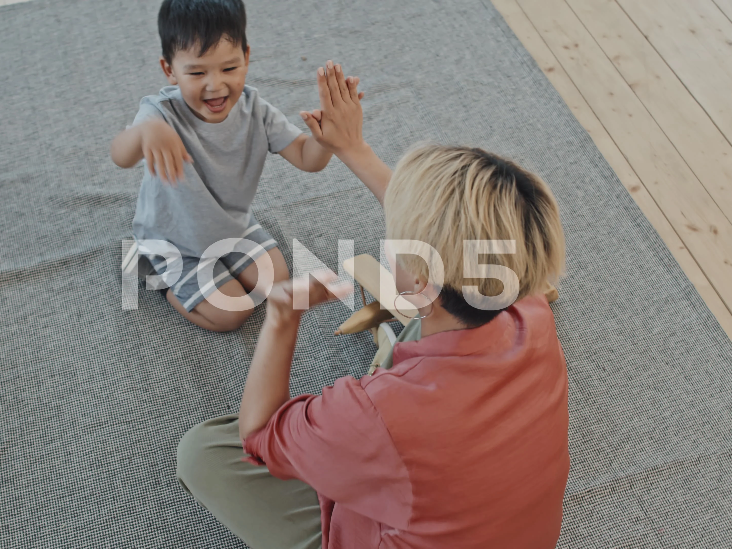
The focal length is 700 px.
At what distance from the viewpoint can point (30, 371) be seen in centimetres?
132

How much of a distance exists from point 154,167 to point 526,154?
1.04 m

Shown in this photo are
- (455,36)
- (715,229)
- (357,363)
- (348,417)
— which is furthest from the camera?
(455,36)

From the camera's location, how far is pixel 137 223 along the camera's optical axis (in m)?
1.36

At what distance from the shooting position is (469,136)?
71.4 inches

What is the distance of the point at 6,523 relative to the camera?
115 centimetres

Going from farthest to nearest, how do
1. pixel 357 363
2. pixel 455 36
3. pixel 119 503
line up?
pixel 455 36
pixel 357 363
pixel 119 503

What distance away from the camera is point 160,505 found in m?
1.20

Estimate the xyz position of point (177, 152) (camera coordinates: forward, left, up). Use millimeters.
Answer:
(1052, 289, 187)

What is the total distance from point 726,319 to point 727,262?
0.17m

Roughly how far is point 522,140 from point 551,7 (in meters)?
0.61

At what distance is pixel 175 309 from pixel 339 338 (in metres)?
0.35

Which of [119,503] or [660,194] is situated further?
[660,194]

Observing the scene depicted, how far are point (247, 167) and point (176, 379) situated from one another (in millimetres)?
438

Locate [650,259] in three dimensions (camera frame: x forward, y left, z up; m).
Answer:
(1.62, -0.64, 0.03)

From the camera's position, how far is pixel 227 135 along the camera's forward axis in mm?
1207

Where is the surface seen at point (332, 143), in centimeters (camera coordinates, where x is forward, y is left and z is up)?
(118, 6, 22)

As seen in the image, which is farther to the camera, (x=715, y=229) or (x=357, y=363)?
(x=715, y=229)

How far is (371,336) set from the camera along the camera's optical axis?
4.71 feet

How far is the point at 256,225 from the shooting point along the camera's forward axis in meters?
1.45

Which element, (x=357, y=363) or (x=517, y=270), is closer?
(x=517, y=270)

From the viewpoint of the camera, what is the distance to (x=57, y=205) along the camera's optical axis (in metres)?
1.56

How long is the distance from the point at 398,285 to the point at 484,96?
1.19m
